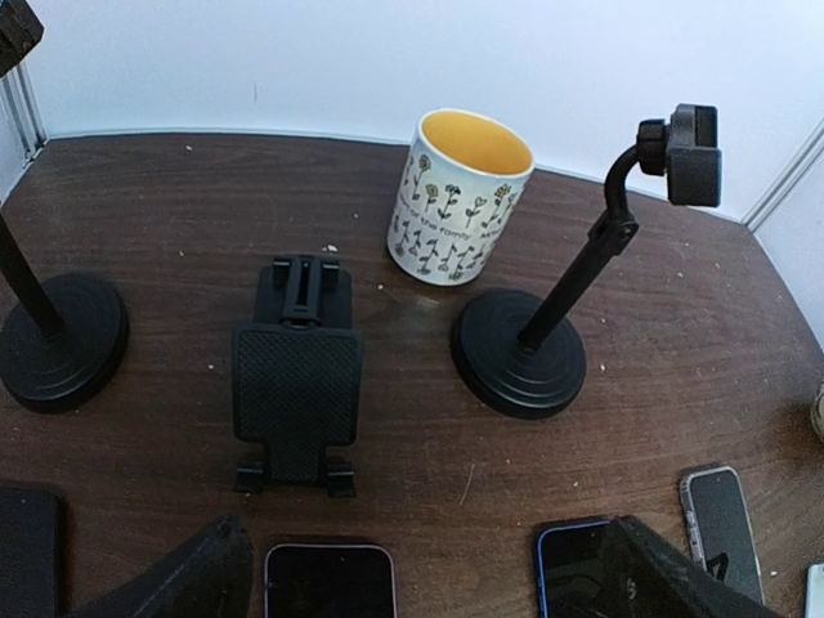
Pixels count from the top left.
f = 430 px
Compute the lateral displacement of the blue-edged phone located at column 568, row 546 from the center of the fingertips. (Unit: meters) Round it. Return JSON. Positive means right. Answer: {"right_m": 0.09}
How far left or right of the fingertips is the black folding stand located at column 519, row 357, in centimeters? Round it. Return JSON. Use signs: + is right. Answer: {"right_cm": 7}
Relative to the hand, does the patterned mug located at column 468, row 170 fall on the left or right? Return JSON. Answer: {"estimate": "right"}
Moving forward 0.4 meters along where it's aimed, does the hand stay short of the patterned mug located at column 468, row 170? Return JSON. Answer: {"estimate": false}
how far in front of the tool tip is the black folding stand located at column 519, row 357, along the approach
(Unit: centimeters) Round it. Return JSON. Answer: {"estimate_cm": 21}
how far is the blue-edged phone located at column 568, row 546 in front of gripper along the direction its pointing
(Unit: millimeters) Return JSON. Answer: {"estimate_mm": 102}
